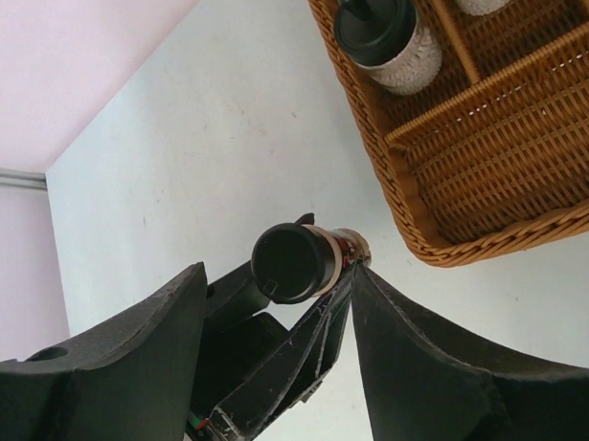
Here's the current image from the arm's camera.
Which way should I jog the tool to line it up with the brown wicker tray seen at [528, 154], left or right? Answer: Right.
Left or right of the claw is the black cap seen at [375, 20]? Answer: Right.
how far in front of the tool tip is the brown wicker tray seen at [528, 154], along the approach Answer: About 18.5 cm.
